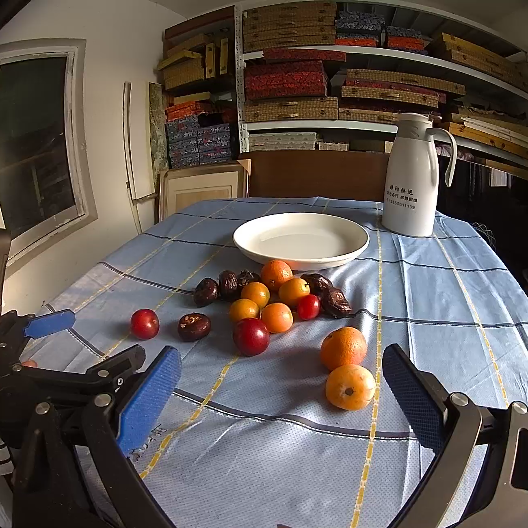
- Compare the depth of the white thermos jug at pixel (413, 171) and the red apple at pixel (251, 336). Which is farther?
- I'd go with the white thermos jug.
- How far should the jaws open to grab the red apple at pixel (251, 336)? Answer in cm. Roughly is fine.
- About 4 centimeters.
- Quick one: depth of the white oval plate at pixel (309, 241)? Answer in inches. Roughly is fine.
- Depth: 20 inches.
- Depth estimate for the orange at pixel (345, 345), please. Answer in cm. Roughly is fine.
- Close to 22 centimeters.
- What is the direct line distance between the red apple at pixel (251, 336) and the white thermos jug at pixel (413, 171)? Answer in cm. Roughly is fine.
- About 49 centimeters.
